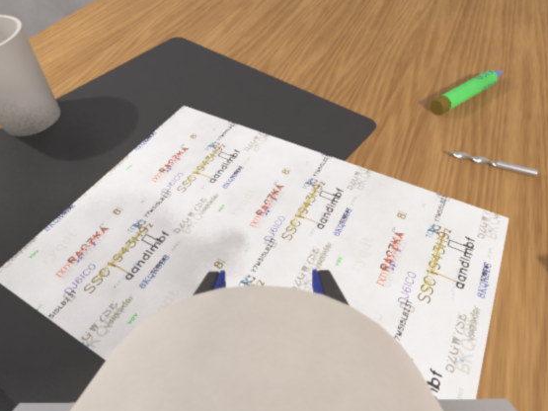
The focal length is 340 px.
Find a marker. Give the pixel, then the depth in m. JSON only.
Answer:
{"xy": [464, 92], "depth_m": 0.314}

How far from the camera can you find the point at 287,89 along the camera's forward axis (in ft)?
1.153

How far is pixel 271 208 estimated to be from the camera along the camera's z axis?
0.259m

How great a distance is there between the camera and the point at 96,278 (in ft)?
0.756

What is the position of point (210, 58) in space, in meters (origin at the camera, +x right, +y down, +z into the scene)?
(-0.073, -0.170, 0.394)

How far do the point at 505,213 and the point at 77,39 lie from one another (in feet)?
1.679

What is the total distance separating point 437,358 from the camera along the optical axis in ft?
0.628

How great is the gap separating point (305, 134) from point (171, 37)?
0.820 ft

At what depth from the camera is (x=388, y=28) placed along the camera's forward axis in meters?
0.420

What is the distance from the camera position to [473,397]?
0.179 metres

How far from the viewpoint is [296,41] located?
41.1cm

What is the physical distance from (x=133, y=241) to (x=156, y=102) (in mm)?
167

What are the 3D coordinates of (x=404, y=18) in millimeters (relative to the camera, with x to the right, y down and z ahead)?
(166, -240, 434)

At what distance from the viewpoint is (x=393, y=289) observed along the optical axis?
0.710 feet
